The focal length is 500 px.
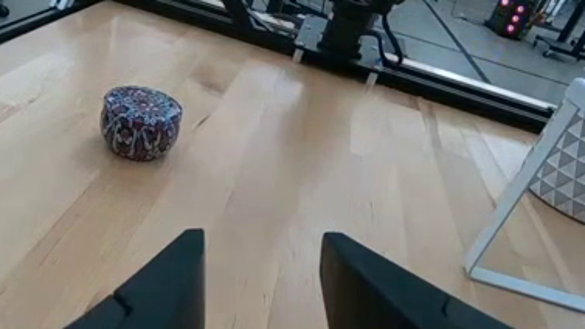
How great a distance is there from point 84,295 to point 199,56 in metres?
0.414

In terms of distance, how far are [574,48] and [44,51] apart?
457.6cm

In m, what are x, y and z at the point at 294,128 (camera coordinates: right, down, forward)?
(0.000, -0.037, 0.519)

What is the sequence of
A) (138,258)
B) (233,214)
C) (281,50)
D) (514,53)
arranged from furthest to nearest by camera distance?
(514,53) > (281,50) > (233,214) > (138,258)

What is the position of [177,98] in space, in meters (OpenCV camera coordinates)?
(-0.115, -0.066, 0.496)

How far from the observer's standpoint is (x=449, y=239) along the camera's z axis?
1.388 ft

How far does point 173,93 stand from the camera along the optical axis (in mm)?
500

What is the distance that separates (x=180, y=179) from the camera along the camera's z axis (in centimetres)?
37.6

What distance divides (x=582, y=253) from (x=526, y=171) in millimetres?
173

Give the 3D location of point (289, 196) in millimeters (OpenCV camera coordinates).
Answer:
(-4, 25, 405)

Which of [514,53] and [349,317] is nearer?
[349,317]

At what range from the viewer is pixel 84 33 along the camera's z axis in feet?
1.870

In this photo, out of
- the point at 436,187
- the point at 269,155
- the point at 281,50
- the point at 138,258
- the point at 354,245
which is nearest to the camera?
the point at 354,245

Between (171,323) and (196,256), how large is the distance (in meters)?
0.025

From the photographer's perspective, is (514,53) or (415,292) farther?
(514,53)

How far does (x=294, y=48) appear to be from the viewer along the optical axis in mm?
722

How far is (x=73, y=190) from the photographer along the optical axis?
324 millimetres

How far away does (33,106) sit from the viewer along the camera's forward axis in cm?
39.9

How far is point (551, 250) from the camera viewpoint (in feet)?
1.516

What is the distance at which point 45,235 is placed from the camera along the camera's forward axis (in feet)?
0.920

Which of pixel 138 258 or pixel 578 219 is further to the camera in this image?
pixel 578 219

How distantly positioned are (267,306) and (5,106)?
27.2cm

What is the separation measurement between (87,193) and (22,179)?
4.4 cm
